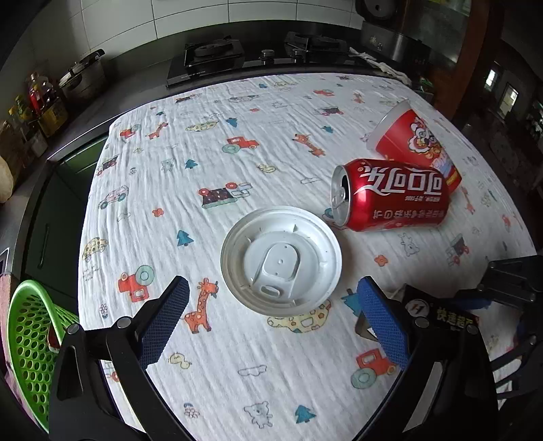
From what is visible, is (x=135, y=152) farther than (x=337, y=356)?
Yes

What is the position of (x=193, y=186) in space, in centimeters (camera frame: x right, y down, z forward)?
(-9.0, -3.7, 22.3)

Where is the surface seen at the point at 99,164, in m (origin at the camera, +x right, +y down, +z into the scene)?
(-0.294, -0.093, 0.253)

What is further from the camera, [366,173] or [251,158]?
[251,158]

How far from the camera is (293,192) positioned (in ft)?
0.72

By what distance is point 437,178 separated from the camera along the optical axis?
0.487 ft

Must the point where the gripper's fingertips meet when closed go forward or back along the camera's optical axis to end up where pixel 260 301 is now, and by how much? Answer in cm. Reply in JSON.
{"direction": "forward", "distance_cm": 2.1}

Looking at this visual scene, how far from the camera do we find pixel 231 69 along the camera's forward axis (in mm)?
470

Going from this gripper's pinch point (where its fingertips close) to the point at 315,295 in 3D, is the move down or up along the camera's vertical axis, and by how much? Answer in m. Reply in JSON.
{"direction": "down", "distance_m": 0.024}

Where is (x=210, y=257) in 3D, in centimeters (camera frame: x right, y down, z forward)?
(-5.7, 3.4, 18.0)

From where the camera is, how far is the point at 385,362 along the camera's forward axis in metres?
0.13

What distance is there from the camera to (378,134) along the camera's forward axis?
0.679ft

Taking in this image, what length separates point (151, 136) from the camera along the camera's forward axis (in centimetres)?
28.1

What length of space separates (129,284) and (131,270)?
14 mm

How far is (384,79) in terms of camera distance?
459 mm

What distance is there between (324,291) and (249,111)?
0.29 m

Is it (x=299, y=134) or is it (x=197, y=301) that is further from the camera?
(x=299, y=134)

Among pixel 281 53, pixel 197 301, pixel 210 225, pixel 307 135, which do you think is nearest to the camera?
pixel 197 301

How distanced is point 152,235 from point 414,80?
41.83 inches

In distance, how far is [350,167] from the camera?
15.9 cm

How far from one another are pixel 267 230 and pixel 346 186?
8.1 centimetres

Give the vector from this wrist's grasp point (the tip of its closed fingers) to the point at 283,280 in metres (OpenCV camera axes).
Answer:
(0.008, 0.015, 0.036)

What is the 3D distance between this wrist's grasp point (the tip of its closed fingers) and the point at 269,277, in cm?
4.1

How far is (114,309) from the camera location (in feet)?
0.48

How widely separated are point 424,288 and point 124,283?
0.980 feet

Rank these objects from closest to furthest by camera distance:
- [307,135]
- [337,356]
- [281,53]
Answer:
[337,356]
[307,135]
[281,53]

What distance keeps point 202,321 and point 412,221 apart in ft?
0.65
